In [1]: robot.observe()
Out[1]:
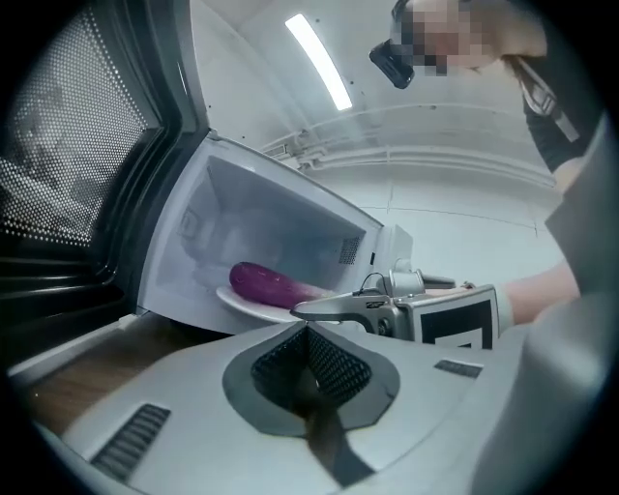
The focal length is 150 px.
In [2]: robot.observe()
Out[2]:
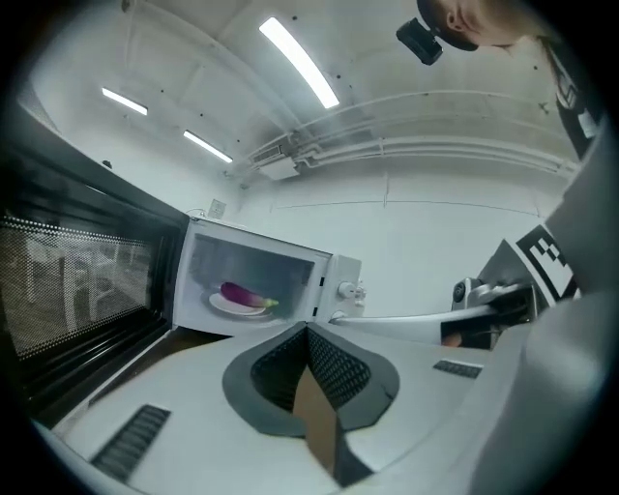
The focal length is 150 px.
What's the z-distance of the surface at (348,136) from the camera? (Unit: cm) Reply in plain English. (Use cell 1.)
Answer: Close to 219.6 cm.
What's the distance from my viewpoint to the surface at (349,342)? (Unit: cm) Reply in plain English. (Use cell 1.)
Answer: I'd say 7.0 cm.
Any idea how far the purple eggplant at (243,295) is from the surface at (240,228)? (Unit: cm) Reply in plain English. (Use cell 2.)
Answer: roughly 19.6 cm
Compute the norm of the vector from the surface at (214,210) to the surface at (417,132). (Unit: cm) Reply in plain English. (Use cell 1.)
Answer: Approximately 297.1 cm.
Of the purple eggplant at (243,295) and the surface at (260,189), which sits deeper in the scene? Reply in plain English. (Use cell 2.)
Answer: The surface at (260,189) lies farther out.
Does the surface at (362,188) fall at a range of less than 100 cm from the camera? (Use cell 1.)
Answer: no
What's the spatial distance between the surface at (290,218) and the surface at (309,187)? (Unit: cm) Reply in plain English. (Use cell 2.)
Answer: It's about 77.6 cm.
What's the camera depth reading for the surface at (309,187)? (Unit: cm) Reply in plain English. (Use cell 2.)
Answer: About 298.4 cm.
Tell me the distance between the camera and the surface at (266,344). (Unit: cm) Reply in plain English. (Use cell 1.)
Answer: The surface at (266,344) sits about 7.0 cm away.
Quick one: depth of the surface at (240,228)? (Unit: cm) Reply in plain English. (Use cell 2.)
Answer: Its depth is about 28.6 cm.
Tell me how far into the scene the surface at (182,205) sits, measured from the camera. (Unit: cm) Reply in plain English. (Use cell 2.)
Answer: Roughly 307.6 cm from the viewpoint.
